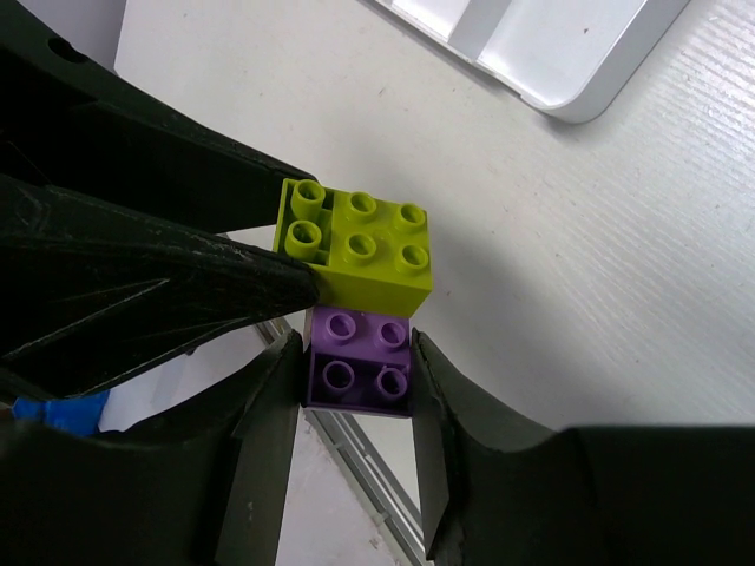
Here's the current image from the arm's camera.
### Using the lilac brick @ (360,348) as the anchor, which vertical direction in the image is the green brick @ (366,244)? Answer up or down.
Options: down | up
up

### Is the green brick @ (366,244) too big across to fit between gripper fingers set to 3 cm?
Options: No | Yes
Yes

